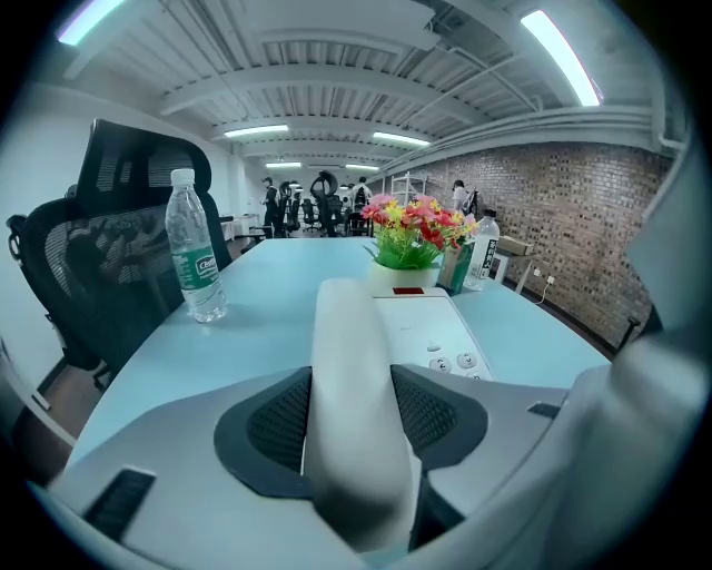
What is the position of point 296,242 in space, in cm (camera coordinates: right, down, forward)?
(-26.0, -18.3, 72.7)

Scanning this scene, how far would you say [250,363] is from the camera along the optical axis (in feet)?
0.549

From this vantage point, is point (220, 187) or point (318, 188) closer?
point (318, 188)

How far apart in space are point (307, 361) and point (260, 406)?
5.44 inches

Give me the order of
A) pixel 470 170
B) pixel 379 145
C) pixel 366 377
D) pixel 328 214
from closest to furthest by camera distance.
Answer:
1. pixel 366 377
2. pixel 328 214
3. pixel 470 170
4. pixel 379 145

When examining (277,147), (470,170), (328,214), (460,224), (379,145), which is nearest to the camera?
(460,224)

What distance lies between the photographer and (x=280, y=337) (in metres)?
0.210

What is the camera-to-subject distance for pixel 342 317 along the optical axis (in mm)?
118

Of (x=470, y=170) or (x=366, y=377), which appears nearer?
(x=366, y=377)

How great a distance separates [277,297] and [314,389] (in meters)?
0.247

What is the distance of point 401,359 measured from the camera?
0.413 ft

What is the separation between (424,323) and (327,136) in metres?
5.295

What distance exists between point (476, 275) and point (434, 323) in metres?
0.290

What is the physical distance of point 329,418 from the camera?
0.246 ft

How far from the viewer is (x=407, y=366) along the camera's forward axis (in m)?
0.091

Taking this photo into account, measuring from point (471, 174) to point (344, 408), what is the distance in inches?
167.92

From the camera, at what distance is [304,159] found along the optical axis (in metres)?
4.446

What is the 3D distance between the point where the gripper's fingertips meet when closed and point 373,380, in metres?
0.020

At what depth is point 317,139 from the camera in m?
3.764

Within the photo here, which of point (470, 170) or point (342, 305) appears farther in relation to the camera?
point (470, 170)

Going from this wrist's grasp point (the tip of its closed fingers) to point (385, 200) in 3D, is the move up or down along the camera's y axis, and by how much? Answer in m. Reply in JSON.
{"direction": "up", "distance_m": 0.165}

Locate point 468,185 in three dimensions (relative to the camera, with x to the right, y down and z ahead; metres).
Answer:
(2.401, -2.037, 2.837)

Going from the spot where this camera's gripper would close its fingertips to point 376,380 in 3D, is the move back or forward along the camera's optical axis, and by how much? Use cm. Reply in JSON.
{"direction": "back", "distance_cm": 1.9}

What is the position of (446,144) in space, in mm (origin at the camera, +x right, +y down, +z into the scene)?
(2041, -3060, 2816)

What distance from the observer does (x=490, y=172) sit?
7.608 feet

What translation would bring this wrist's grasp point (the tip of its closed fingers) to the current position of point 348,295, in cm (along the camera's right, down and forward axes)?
(-1.2, -4.3, 2.9)

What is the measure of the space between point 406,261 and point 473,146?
418.1cm
